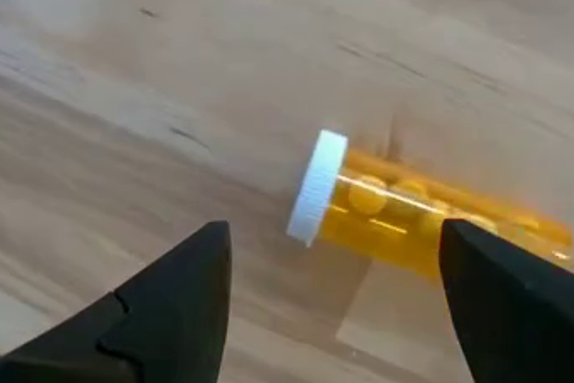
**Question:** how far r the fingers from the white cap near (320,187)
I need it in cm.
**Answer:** approximately 1.7 cm

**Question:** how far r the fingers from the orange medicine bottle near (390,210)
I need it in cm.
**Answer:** approximately 3.2 cm

